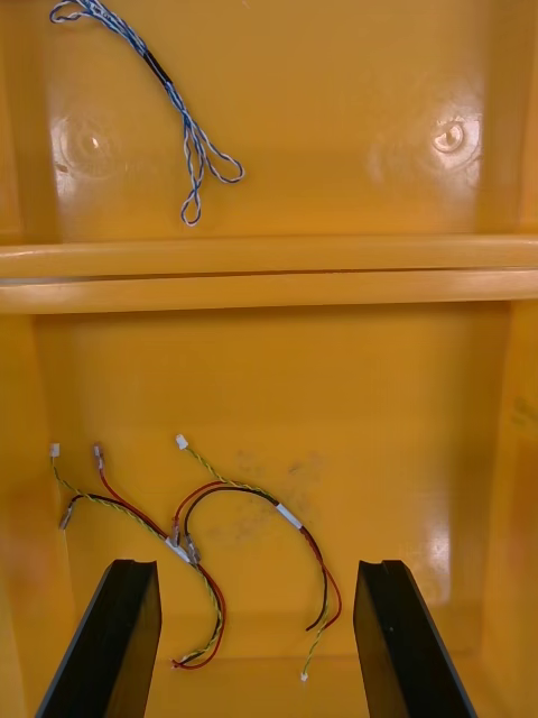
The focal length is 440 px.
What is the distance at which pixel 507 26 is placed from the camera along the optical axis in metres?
0.246

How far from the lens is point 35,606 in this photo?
0.905ft

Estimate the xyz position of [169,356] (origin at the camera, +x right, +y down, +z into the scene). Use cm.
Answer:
(-5.7, -0.2, 28.0)

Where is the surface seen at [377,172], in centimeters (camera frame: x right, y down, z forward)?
(6.9, -11.0, 26.0)

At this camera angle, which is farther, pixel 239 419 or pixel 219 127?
pixel 239 419

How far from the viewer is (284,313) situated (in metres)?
0.276

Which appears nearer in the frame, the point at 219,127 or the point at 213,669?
the point at 219,127

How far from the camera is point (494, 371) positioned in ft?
0.937

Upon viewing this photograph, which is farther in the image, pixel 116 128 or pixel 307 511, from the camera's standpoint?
pixel 307 511

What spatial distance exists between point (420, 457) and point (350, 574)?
0.329ft

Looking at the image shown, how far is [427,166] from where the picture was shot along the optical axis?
0.852ft

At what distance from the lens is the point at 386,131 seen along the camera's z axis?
0.255m

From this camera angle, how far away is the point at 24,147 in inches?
9.98

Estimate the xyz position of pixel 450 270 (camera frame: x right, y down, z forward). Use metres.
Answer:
(0.091, -0.042, 0.210)

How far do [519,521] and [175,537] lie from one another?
0.226 metres

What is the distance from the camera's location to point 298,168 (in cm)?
25.8

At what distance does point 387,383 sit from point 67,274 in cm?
19.8

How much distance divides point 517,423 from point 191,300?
0.216m

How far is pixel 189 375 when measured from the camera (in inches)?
11.14

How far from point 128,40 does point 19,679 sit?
1.219ft

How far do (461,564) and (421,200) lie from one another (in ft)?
0.831
